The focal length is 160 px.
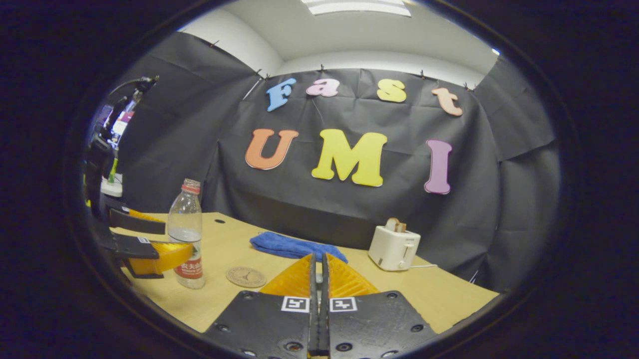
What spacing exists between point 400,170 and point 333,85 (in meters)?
0.863

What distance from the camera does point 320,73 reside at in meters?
1.007

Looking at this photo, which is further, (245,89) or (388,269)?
(245,89)

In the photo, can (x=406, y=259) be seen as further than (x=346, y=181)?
No

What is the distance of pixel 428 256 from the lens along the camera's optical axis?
651 millimetres

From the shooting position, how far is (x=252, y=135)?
1.035m

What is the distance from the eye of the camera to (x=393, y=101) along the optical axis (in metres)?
0.807

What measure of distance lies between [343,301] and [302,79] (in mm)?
1503

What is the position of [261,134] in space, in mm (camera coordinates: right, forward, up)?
(-375, 994, 463)

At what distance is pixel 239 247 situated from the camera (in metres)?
0.495

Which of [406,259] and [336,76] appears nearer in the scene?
[406,259]

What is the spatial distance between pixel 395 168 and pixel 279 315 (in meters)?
0.842

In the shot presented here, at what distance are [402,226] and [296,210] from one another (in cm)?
53.7

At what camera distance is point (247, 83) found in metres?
1.035

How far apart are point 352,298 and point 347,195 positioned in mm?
765

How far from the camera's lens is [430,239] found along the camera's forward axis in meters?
0.662

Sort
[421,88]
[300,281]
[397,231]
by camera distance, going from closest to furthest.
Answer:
[300,281] → [397,231] → [421,88]

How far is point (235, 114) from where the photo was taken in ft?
3.445

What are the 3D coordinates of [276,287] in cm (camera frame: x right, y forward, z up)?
(-2.5, 8.5, -6.6)

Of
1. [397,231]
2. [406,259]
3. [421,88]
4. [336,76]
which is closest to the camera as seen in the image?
[406,259]

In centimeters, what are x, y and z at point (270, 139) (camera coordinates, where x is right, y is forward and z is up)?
(-30.7, 99.4, 41.1)

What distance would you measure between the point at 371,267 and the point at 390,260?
0.271 ft

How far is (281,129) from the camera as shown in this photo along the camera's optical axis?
1.000 metres
